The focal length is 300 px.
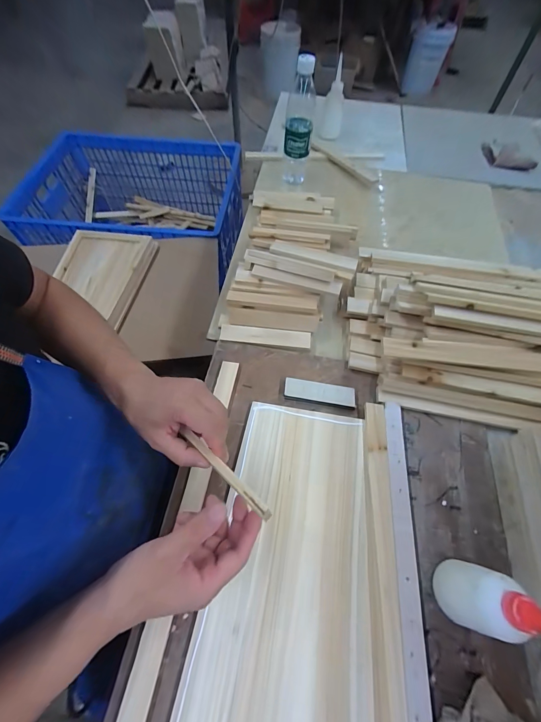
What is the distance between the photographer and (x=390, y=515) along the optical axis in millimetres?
395

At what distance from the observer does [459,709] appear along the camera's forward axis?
0.313 m

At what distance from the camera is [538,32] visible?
1674 mm

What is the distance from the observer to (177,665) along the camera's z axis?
323mm

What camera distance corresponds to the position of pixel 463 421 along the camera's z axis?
467mm

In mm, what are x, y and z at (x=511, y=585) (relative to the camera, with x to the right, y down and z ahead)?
(238, 221, 292)

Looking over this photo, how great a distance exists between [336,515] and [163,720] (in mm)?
273

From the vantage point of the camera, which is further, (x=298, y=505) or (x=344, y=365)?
(x=344, y=365)

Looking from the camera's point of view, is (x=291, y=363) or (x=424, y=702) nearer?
(x=424, y=702)

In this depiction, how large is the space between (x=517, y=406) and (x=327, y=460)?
12.05 inches

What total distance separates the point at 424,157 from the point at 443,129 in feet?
0.325

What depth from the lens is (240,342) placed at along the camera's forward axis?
1.700 ft

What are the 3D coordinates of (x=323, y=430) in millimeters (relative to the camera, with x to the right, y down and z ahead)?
(80, 105, 448)

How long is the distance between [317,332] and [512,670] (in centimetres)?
48.4

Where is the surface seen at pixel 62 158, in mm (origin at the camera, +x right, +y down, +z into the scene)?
(-966, -939, 1374)

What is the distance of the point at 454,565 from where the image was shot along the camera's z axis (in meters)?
0.353

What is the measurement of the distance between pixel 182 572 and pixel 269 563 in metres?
0.159

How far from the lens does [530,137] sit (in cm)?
93.9

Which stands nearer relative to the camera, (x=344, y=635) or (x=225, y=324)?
(x=344, y=635)

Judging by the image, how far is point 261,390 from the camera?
18.83 inches

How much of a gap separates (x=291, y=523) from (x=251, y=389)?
0.656 feet
